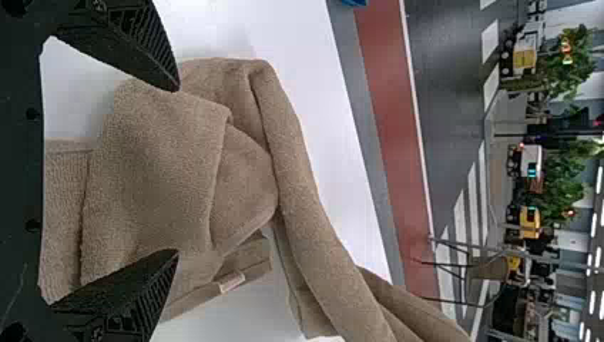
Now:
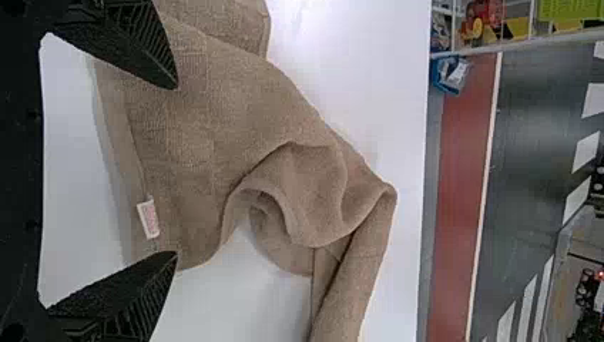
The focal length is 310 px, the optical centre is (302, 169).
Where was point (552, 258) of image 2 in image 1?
[483, 144]
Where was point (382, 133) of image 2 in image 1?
out of view
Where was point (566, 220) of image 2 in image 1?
[486, 108]
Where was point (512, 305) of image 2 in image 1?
[460, 194]
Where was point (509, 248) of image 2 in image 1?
[447, 144]
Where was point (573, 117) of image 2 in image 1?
[473, 10]
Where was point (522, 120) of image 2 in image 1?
[430, 22]
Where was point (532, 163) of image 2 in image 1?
[448, 61]
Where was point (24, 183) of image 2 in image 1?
on the gripper
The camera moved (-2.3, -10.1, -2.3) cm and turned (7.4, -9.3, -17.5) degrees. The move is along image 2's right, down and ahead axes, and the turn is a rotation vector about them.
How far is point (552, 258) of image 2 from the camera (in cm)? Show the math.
In image 1: (483, 144)
Lens distortion: small
With the camera's turn undone = (483, 144) rotated by (-7.4, 9.3, 17.5) degrees = (552, 254)
Shift in y = 254 - 258 = -4 px, too small to triangulate
Depth by eye ~ 512.5 cm
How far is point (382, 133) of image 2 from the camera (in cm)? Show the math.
In image 1: out of view, so can't triangulate
Depth by eye ~ 39.6 cm
